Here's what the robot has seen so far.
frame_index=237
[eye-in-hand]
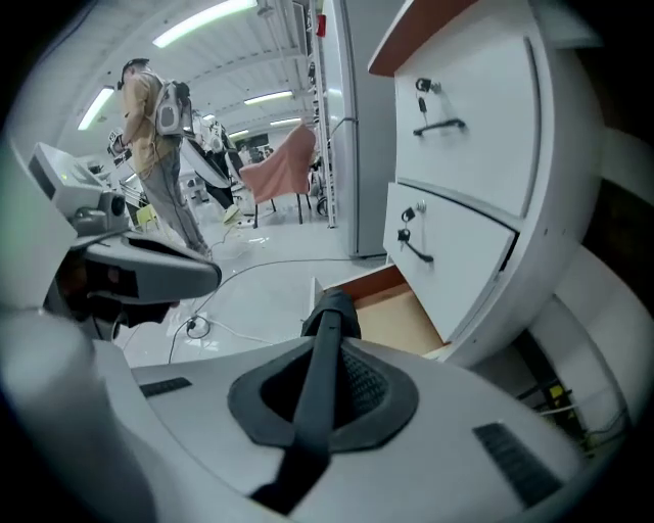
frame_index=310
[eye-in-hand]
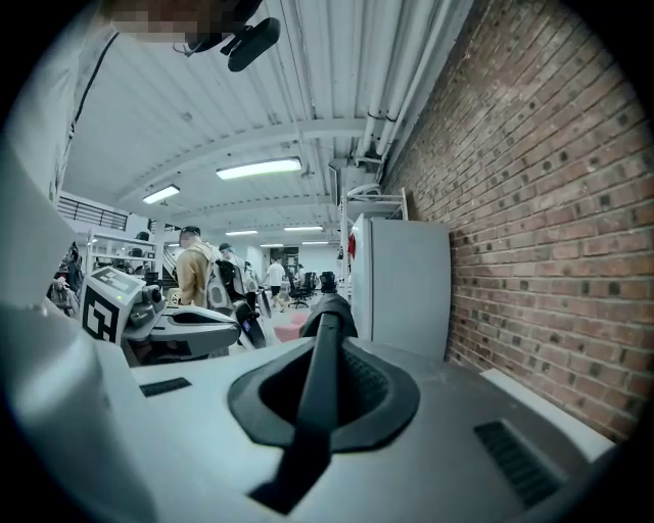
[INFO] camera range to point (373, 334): 768 mm.
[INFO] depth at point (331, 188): 2462 mm.
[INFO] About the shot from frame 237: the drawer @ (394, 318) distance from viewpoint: 429 mm.
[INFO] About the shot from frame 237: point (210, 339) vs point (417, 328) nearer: Point (417, 328).
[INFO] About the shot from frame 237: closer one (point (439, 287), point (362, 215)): Point (439, 287).
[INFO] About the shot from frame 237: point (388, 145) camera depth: 549 mm.
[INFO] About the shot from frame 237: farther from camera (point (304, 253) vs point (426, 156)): Point (304, 253).
